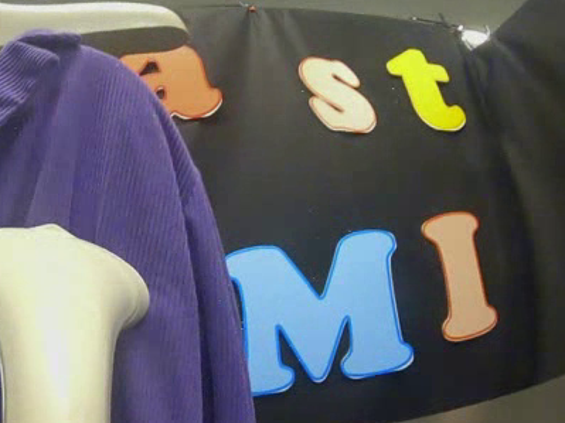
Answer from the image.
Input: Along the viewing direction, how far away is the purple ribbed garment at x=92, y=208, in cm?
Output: 24 centimetres
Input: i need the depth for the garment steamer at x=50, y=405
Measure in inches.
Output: 4 inches
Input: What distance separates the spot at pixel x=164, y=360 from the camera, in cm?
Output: 22 centimetres
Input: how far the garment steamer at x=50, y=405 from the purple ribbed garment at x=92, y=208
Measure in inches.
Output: 6 inches
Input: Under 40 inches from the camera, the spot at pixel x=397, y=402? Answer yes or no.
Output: yes
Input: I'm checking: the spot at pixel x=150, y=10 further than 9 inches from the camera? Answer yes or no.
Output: yes
